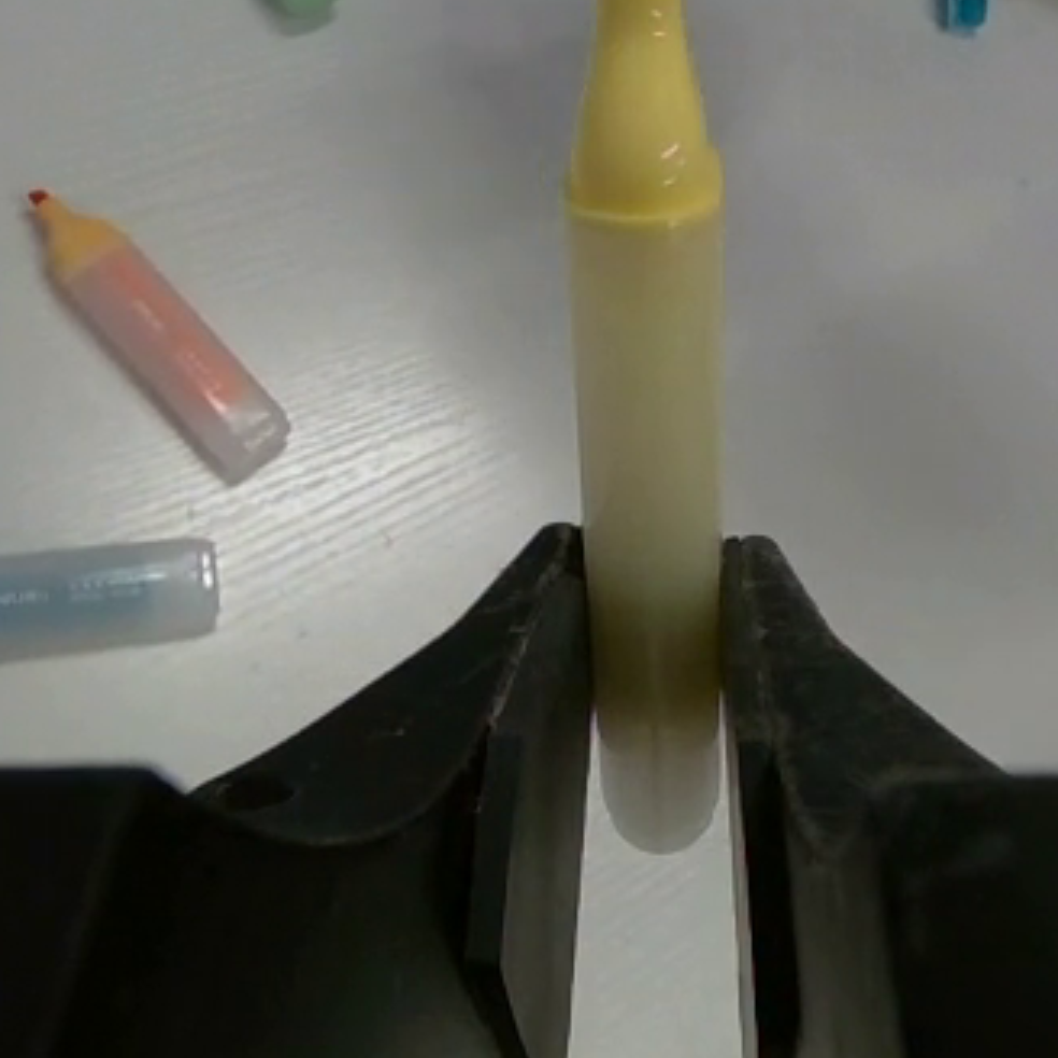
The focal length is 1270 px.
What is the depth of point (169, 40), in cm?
40.9
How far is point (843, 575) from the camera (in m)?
0.43
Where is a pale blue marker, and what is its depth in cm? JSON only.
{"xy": [95, 595], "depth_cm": 32.4}
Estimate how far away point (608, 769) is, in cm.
10.8
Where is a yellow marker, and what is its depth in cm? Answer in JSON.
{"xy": [646, 166], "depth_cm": 10.5}
